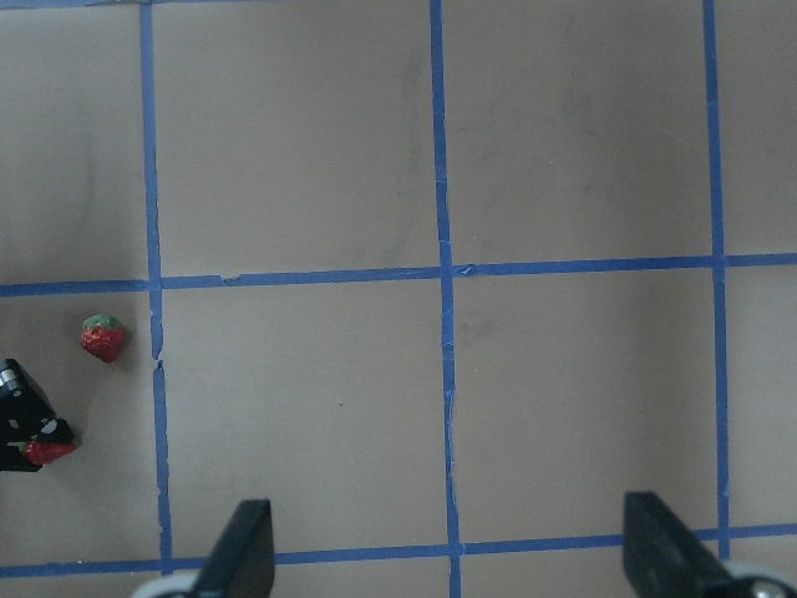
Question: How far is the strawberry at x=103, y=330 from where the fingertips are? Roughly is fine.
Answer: 39 centimeters

